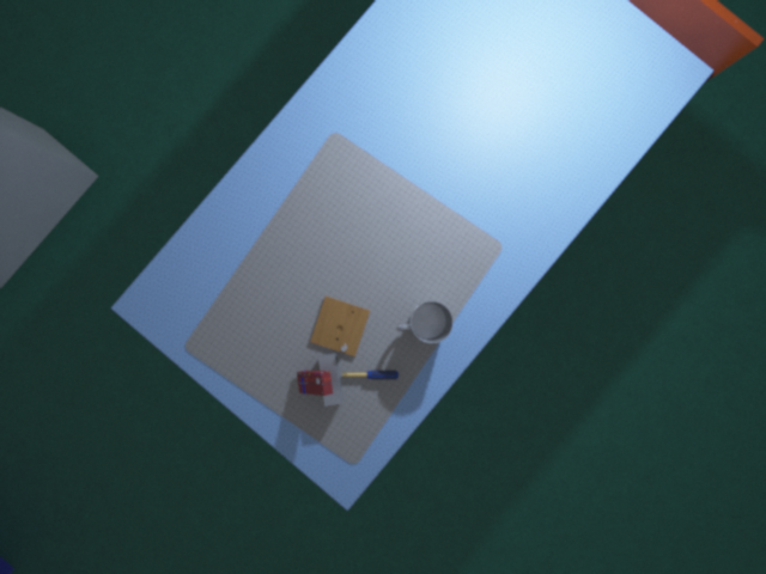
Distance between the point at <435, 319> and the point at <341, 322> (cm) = 19.6
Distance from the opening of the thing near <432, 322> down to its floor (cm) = 8.5
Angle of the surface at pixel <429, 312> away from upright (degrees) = 90
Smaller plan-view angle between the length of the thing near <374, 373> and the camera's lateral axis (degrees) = 0
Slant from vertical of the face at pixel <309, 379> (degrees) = 39
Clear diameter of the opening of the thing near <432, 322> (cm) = 8.0
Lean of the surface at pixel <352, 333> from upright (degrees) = 90
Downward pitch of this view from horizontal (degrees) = 88
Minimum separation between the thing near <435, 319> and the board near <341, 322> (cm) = 6.8
